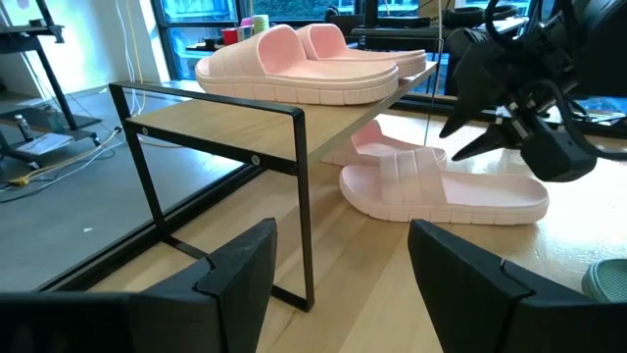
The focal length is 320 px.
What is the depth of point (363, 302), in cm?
27.7
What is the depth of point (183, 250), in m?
0.34
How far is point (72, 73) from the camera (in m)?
3.63
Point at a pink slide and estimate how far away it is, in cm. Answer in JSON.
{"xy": [442, 191], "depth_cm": 36.8}
